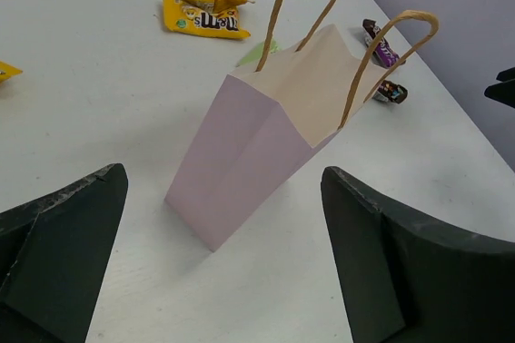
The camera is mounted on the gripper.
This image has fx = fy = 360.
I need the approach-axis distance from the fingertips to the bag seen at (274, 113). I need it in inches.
Around 3.1 in
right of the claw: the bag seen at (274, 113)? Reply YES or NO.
YES
